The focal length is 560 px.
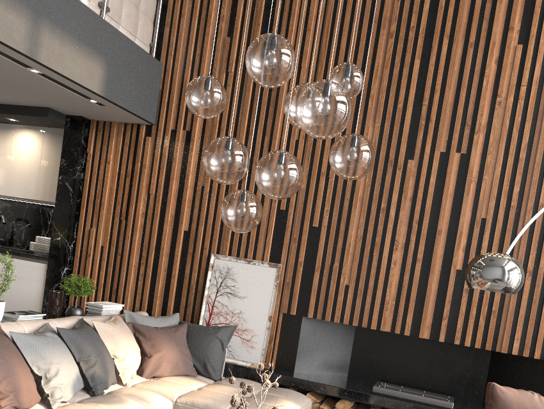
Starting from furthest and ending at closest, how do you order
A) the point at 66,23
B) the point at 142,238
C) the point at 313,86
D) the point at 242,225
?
the point at 142,238 → the point at 66,23 → the point at 242,225 → the point at 313,86

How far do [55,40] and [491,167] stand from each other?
11.8 ft

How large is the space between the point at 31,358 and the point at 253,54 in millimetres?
2285

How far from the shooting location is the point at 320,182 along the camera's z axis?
5.23m

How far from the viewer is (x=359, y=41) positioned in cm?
533

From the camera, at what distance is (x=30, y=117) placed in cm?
598

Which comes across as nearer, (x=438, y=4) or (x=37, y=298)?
(x=438, y=4)

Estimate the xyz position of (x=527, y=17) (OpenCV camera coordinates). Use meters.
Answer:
(2.10, -1.51, 4.90)

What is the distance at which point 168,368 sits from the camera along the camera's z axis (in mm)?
4516

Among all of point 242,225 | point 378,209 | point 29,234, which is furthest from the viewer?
point 29,234

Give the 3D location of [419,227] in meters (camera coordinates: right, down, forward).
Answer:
(1.29, 0.21, 4.92)

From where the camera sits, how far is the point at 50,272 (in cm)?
590

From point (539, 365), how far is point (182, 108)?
160 inches

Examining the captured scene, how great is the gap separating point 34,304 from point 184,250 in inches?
71.4

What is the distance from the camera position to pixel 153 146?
231 inches

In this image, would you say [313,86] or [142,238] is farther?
[142,238]

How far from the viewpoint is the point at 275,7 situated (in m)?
5.64

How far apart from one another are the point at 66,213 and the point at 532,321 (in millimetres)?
4603

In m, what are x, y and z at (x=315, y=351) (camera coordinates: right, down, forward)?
(0.42, 1.39, 5.20)

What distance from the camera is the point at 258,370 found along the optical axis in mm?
5008

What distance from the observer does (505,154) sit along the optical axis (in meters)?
4.79

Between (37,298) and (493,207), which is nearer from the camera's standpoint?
(493,207)

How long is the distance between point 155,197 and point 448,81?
9.71 feet
